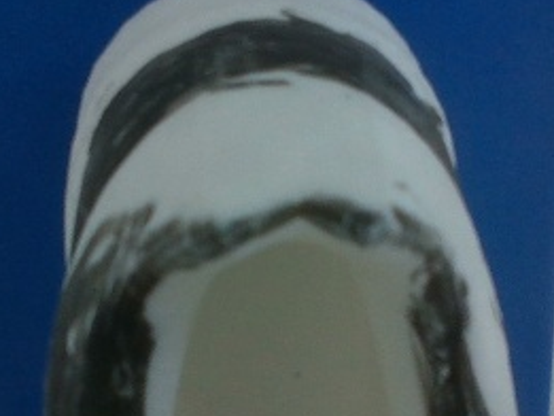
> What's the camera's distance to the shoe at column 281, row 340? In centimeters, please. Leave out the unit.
8.7
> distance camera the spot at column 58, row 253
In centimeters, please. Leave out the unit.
13.1
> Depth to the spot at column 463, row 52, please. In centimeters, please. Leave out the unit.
12.8
